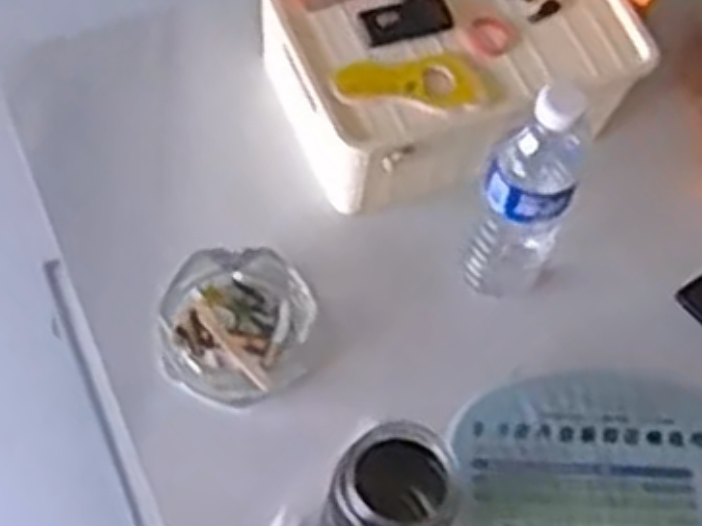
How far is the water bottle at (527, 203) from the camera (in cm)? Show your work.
Edge pixels: (568, 83), (489, 295)
Physical size ≈ 15.9 cm
Size in pixels = √((568 − 489)² + (295 − 83)²) = 226 px
Focal length ≈ 1250 px
Distance from the camera = focal length × physical size ÷ size in pixels = 1250 × 15.9 ÷ 226 = 87.9 cm
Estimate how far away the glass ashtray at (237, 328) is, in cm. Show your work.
Edge pixels: (157, 315), (318, 315)
Physical size ≈ 11.7 cm
Size in pixels = 318 − 157 = 161 px
Distance from the camera = focal length × physical size ÷ size in pixels = 1250 × 11.7 ÷ 161 = 90.8 cm
